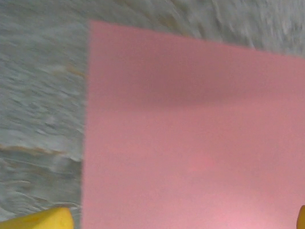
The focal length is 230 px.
**What is the separation between the fingertips and the sheet at (212, 152)? Reply in plain English.**
70 millimeters.

